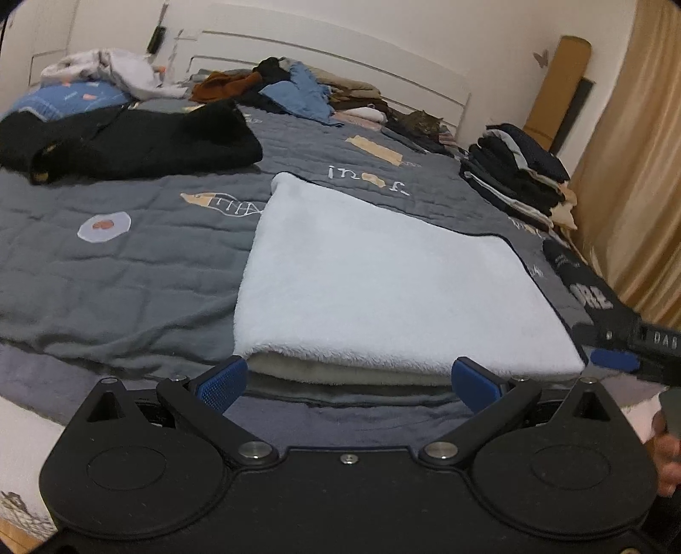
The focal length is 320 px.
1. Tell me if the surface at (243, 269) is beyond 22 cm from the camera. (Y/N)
Y.
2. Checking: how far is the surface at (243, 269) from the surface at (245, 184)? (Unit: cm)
20.7
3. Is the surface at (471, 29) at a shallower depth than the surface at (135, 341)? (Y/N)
N.
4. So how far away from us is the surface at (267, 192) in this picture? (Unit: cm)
45.7
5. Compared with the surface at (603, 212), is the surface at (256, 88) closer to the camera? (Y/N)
Y.
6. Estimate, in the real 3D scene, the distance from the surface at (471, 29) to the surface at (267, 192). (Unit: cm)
199.7
